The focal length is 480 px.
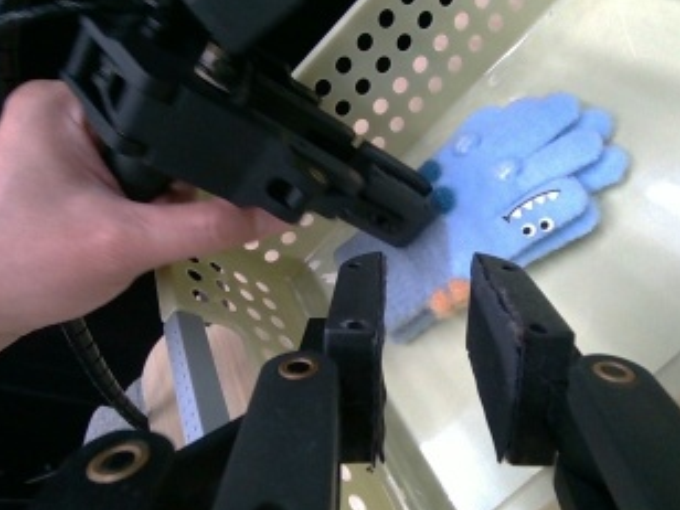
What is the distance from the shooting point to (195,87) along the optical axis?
0.482 ft

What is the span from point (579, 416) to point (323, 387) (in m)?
0.035

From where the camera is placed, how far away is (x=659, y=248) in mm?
172

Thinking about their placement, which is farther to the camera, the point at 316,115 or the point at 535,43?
the point at 535,43

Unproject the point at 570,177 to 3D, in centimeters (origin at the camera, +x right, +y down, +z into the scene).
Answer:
(9.5, -3.2, 19.1)

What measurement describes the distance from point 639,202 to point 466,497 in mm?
136

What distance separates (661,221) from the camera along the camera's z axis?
0.576 ft

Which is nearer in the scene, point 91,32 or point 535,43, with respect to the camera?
point 91,32

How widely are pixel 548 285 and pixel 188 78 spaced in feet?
0.508

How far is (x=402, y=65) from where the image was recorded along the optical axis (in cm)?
25.0

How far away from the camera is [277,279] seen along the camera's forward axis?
0.287 m

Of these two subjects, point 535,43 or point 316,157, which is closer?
point 316,157

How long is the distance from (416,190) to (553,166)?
60 mm

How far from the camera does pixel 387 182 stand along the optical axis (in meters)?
0.194

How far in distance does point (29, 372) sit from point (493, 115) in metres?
1.199

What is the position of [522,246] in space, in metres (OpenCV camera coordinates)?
(0.074, -0.004, 0.188)

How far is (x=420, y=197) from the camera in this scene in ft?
0.667

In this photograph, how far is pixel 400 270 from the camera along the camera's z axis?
212 mm

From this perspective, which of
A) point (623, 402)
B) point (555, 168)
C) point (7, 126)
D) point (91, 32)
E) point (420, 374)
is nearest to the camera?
point (623, 402)

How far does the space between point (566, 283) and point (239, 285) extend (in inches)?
6.32

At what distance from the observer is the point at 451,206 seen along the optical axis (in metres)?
0.212

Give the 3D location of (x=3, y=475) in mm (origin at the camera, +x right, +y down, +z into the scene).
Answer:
(-818, 540, 1235)

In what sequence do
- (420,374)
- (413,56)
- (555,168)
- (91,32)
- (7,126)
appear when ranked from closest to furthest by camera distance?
(91,32) < (7,126) < (555,168) < (420,374) < (413,56)
